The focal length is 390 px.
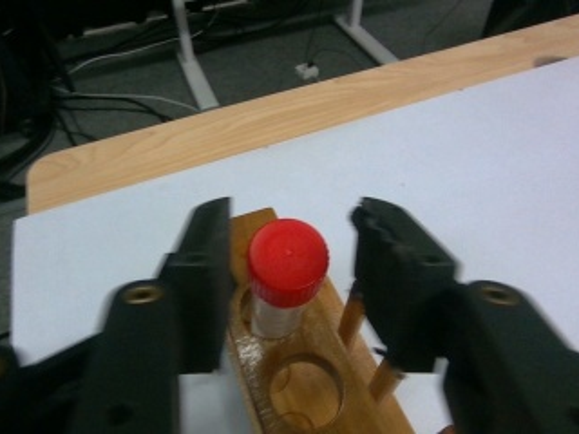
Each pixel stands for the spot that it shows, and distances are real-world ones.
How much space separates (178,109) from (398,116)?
118.9 centimetres

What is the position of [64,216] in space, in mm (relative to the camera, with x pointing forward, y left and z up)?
(273, 164, 1)

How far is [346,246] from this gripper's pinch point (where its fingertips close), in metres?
0.152

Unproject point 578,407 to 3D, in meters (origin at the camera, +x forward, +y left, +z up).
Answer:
(0.051, -0.035, -0.023)

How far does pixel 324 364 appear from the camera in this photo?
11.8 cm

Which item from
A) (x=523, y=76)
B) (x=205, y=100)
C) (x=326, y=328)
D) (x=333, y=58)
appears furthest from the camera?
(x=333, y=58)

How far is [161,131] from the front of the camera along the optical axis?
0.371 metres

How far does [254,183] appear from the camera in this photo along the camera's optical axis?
11.73 inches

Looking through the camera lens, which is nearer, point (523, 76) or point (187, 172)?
point (187, 172)

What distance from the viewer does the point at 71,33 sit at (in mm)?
1725

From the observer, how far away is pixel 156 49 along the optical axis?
169.4cm

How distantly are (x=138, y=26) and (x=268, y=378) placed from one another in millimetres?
2066

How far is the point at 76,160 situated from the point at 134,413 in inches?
13.88

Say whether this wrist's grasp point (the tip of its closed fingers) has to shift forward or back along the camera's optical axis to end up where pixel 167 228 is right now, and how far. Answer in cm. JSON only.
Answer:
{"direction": "forward", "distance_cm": 15.4}

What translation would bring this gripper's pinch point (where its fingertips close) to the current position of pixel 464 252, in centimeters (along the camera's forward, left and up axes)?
(14.7, -11.1, -1.5)

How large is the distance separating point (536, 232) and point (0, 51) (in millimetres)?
1364

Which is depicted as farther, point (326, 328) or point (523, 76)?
point (523, 76)

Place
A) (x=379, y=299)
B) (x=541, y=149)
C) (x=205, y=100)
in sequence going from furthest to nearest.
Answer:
1. (x=205, y=100)
2. (x=541, y=149)
3. (x=379, y=299)

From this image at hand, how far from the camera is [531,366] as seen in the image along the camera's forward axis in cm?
5.7

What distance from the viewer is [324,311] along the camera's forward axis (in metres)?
0.123

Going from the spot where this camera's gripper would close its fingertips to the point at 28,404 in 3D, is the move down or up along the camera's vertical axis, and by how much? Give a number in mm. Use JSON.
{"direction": "down", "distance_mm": 20}

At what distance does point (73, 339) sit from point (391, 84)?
1.237 feet

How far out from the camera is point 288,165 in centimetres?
31.1

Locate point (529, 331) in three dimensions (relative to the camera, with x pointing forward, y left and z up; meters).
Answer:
(0.063, -0.037, -0.018)

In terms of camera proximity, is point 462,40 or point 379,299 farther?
point 462,40

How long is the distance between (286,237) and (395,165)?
0.800 feet

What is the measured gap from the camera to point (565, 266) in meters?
0.257
